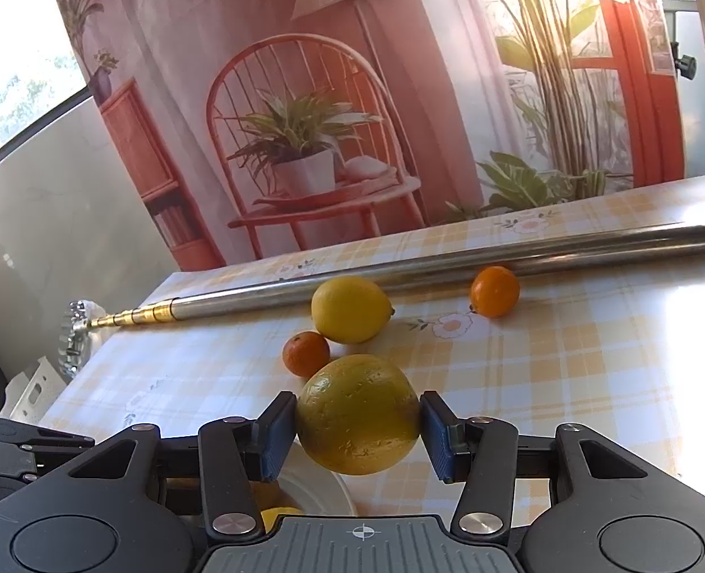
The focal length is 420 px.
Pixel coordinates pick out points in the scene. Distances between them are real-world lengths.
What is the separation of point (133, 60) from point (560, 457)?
3.562ft

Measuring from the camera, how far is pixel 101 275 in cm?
129.7

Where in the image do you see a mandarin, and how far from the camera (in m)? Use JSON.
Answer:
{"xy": [306, 354], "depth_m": 0.319}

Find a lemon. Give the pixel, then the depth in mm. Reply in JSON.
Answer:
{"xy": [351, 309], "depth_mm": 321}

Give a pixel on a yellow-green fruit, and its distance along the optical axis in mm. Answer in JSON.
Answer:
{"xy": [358, 412], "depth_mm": 118}

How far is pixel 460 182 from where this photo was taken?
75.0cm

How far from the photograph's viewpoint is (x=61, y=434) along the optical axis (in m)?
0.22

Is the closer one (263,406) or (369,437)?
(369,437)

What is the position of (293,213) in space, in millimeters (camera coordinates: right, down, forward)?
(-131, -161, 921)

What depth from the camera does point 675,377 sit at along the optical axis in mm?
194

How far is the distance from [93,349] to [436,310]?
626 mm

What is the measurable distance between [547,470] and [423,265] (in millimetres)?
287

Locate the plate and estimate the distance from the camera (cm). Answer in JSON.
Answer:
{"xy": [322, 489], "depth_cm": 21.0}

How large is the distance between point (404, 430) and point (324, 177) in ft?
2.52

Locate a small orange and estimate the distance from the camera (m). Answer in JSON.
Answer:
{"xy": [495, 291], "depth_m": 0.295}

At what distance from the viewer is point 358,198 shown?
83.6cm

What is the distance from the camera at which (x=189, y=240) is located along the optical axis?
3.541 ft

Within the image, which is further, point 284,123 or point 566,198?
point 284,123

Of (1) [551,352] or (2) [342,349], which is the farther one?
(2) [342,349]

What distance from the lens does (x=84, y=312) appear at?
2.226 feet

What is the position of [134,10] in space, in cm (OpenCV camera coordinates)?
(-50.4, -64.1, 72.0)

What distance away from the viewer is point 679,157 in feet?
1.74
